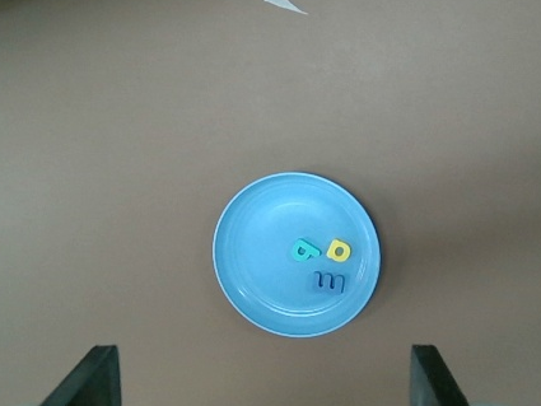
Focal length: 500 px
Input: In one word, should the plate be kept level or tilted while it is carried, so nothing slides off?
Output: Level
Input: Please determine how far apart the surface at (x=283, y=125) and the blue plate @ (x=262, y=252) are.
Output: 15.6 centimeters
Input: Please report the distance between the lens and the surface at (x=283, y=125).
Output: Somewhere near 57.9 centimeters.
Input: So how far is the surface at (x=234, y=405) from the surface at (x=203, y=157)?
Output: Looks like 32.3 centimeters.
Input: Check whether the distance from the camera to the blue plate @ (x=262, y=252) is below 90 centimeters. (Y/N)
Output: Y
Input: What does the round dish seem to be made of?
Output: Smooth plastic
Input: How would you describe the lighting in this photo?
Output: Soft, with gentle shadows
